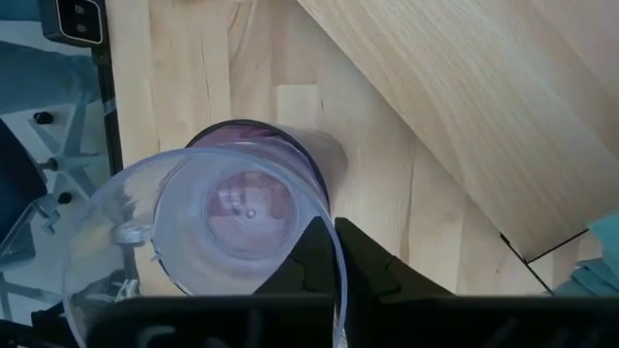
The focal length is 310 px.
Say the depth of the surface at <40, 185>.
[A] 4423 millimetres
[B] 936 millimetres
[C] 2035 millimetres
B
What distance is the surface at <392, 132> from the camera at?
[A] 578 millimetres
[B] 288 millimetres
B
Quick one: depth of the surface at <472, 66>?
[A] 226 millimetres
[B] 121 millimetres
A
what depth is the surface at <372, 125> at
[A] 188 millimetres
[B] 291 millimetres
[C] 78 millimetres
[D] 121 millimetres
B
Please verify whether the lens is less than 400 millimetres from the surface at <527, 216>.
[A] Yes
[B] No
A
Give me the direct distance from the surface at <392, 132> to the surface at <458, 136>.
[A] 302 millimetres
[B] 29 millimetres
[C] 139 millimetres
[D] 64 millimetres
D
